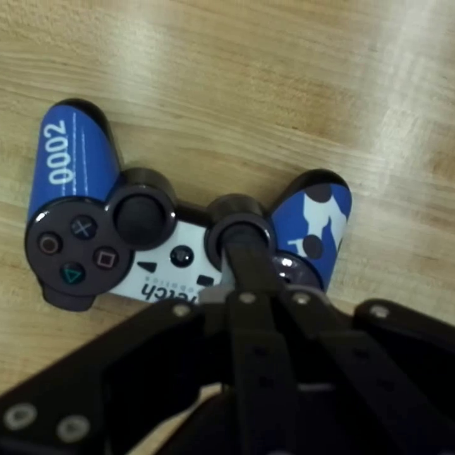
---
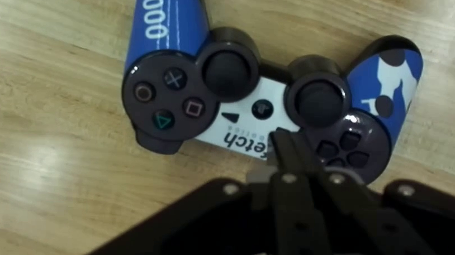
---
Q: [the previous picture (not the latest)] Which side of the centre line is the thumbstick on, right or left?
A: Left
